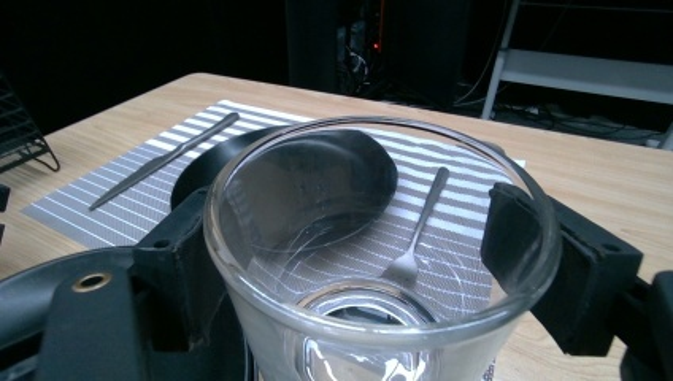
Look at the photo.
depth of the spot at (103,227) (centimetres): 32
the spot at (656,86) depth estimate (centimetres): 138
more remote of the spot at (197,99) and the spot at (519,113): spot at (519,113)
sensor-to-spot at (648,227) distance (centimetres): 30
